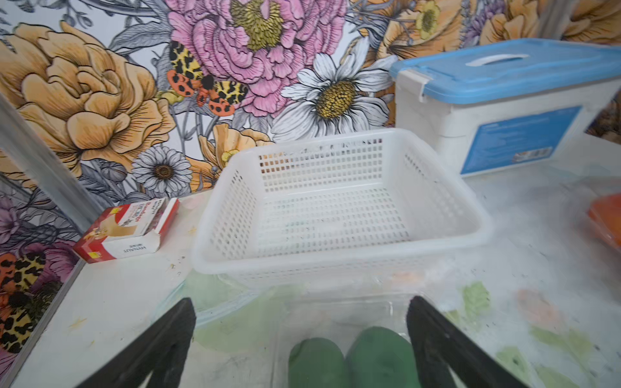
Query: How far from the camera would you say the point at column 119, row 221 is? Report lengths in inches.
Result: 17.1 inches
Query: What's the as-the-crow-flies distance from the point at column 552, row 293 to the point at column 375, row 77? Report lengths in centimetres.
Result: 47.5 centimetres
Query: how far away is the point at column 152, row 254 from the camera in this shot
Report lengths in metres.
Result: 0.410 metres
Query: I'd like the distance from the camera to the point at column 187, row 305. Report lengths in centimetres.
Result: 9.2 centimetres
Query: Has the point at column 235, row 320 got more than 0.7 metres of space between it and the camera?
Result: no
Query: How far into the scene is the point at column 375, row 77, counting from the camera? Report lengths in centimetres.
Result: 53.2 centimetres
